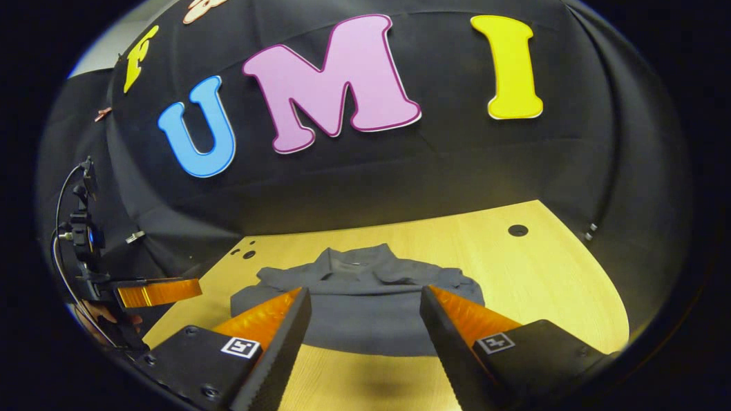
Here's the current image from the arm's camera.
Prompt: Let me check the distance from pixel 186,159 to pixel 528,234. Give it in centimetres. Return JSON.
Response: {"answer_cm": 97.3}

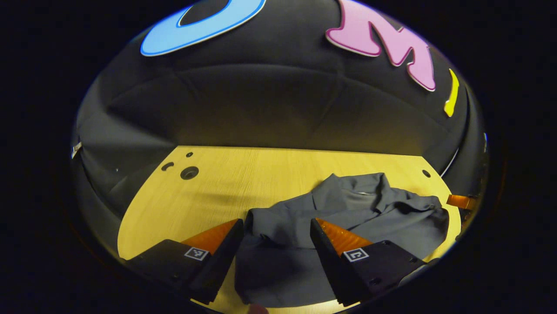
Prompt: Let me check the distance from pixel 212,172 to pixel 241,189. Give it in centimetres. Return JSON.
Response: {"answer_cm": 9.6}

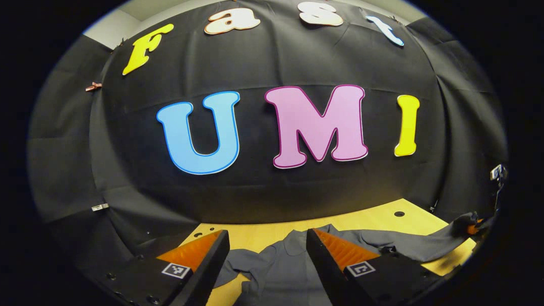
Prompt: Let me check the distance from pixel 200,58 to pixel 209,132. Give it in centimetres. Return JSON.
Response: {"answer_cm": 33.9}

